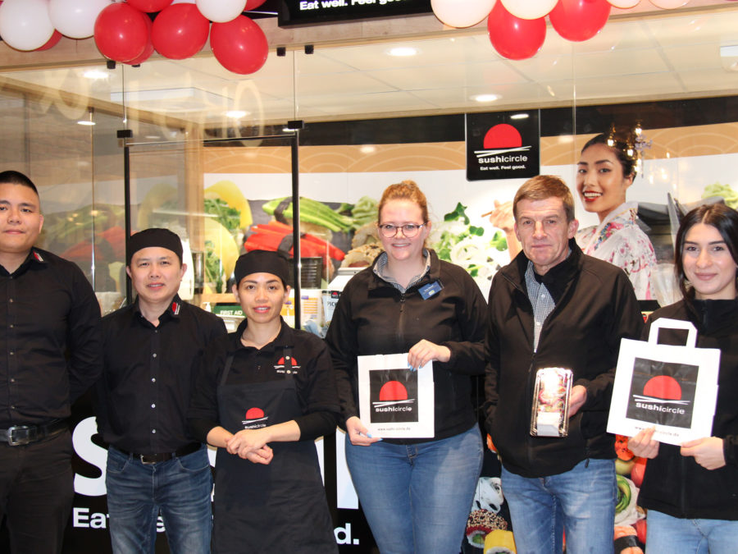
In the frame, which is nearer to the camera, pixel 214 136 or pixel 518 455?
pixel 518 455

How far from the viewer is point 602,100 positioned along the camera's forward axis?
13.8 feet

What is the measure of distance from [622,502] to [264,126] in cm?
309

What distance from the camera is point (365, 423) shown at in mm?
2609

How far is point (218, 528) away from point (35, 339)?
1054 millimetres

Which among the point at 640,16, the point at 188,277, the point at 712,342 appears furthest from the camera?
the point at 188,277

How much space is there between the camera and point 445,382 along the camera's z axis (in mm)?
2618

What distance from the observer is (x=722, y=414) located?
6.80ft

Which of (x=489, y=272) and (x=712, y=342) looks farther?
(x=489, y=272)

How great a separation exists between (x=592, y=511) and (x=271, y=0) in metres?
3.33

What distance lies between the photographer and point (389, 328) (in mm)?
2618

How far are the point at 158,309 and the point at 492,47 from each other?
8.80 ft

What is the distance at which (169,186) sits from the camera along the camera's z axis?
4.90m

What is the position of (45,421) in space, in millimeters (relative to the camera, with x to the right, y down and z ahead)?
(-1267, 565, 2749)

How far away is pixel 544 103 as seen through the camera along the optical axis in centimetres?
433

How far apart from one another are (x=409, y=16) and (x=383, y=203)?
1.86 metres

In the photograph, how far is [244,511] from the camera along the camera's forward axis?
7.96ft

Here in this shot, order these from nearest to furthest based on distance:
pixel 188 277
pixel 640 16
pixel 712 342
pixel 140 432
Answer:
pixel 712 342 < pixel 140 432 < pixel 640 16 < pixel 188 277

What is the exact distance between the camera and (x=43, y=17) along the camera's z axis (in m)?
4.13

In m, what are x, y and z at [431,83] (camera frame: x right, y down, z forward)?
(0.41, -1.28, 4.66)

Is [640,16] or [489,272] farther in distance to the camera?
[489,272]

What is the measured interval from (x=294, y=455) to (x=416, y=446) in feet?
1.47

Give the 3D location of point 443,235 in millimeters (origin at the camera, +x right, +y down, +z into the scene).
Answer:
(499, -282, 4750)
